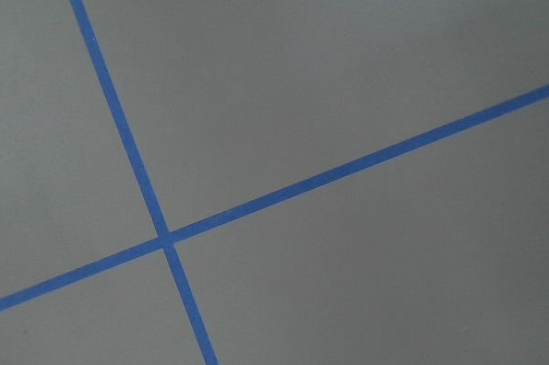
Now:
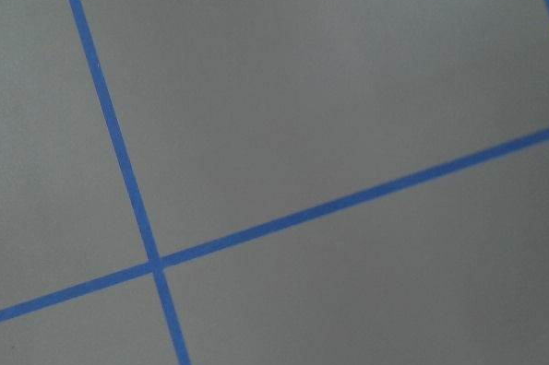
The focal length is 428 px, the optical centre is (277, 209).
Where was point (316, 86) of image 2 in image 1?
[320, 48]
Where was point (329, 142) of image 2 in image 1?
[337, 105]
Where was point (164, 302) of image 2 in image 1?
[177, 278]
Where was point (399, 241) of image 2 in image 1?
[413, 202]
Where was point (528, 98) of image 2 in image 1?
[537, 49]
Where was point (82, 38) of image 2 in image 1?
[76, 11]
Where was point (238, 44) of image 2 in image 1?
[237, 9]
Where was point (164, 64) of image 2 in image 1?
[162, 33]
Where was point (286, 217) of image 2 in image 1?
[296, 184]
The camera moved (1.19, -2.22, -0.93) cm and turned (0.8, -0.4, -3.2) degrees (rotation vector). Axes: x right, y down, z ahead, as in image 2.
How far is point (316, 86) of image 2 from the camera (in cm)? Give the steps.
Match in image 1: (320, 48)
Lens distortion: small
Without the rotation = (320, 48) rotated by (-0.8, 0.4, 3.2) degrees = (332, 57)
Parallax in y = 57 - 86 = -29 px
Pixels from centre = 57 - 209 = -152 px
Depth = (focal length · move down - pixels from centre · move ahead) / parallax = (428 · (-2.22) - (-152) · (-0.93)) / (-29) = (-950.16 - 141.36) / (-29) = -1091.52 / (-29) = 37.6 cm
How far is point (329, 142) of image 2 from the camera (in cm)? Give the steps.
Match in image 1: (337, 105)
Lens distortion: small
Without the rotation = (337, 105) rotated by (-0.8, 0.4, 3.2) degrees = (345, 115)
Parallax in y = 115 - 142 = -27 px
Pixels from centre = 115 - 209 = -94 px
Depth = (focal length · move down - pixels from centre · move ahead) / parallax = (428 · (-2.22) - (-94) · (-0.93)) / (-27) = (-950.16 - 87.42) / (-27) = -1037.58 / (-27) = 38.4 cm
